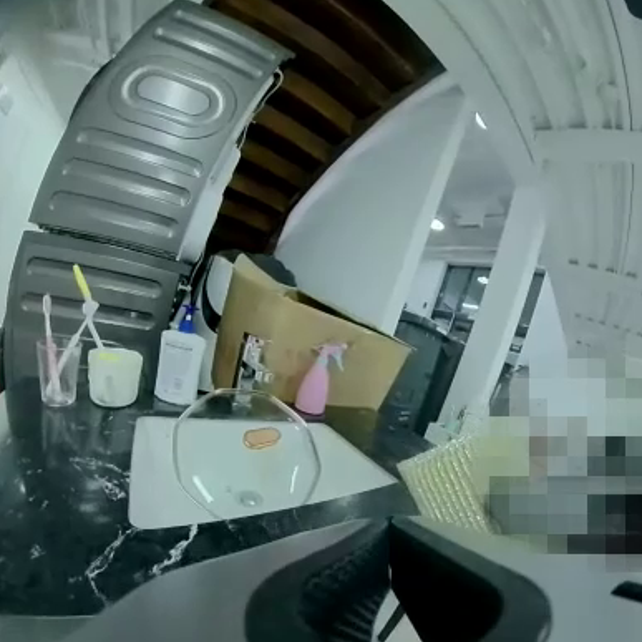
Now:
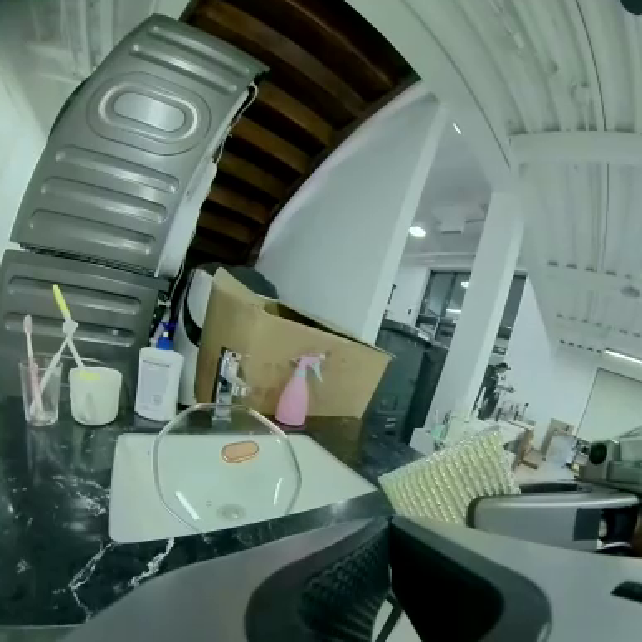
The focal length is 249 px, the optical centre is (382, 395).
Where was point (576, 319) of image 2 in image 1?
[594, 320]
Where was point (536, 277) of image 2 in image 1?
[556, 276]
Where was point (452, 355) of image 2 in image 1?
[468, 351]
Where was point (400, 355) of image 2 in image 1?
[419, 348]
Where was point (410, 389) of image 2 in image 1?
[425, 383]
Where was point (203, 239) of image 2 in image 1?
[222, 226]
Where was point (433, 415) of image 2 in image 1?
[448, 410]
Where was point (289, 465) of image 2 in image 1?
[308, 453]
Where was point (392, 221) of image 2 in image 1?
[414, 214]
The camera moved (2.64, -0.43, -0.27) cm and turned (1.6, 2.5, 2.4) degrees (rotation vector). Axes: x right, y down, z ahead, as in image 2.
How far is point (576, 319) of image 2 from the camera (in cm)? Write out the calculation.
In image 1: (594, 320)
Lens distortion: too large to triangulate
Depth by eye ≈ 373.8 cm
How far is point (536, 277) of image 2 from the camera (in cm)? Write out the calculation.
In image 1: (556, 276)
Lens distortion: too large to triangulate
Depth by eye ≈ 307.6 cm
